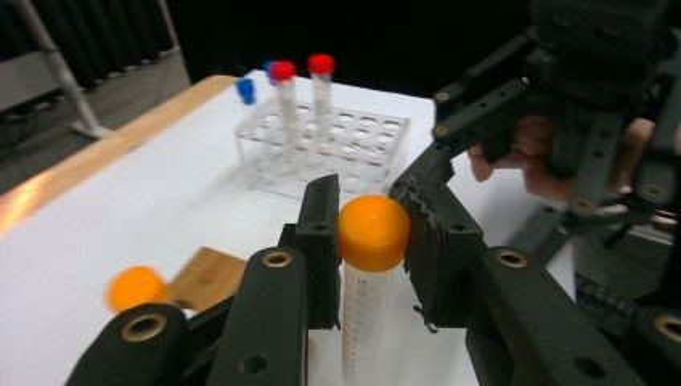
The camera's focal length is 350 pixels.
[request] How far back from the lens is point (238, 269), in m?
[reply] approx. 0.196 metres
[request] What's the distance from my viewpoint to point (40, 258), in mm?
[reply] approx. 312 millimetres
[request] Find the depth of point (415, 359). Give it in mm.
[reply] approx. 239 millimetres
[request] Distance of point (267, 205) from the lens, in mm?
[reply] approx. 359 millimetres
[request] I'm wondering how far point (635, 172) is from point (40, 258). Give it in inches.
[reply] approx. 16.9 inches
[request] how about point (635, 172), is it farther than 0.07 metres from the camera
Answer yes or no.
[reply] yes
